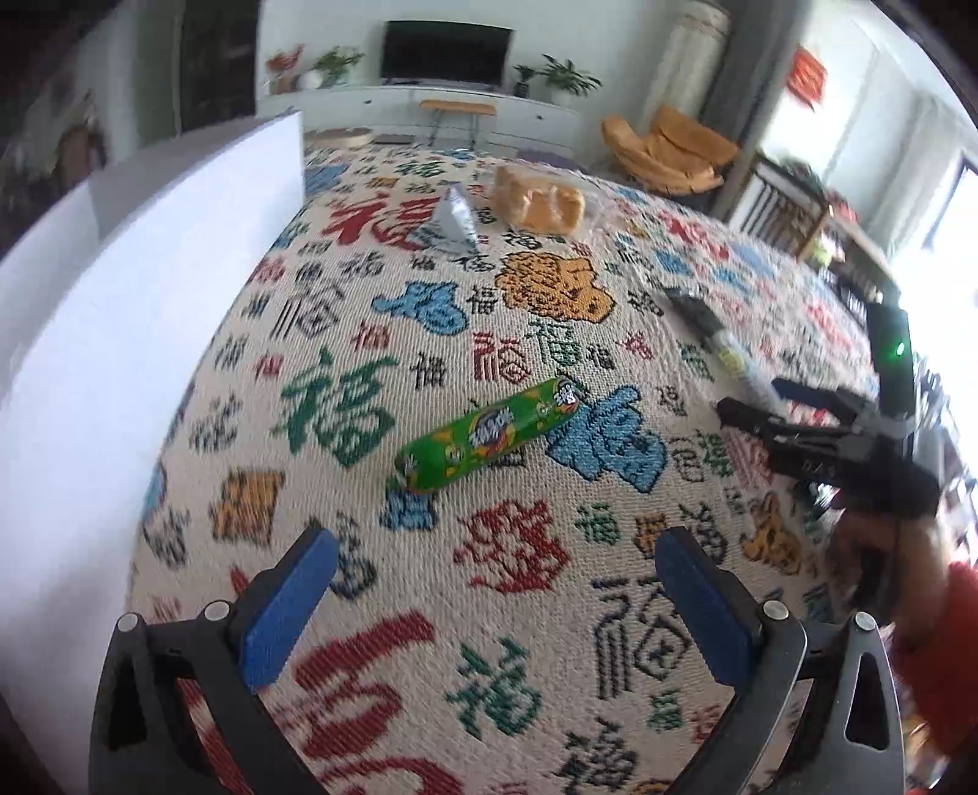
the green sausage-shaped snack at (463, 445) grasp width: 2.2 cm
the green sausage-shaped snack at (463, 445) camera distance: 15.1 cm
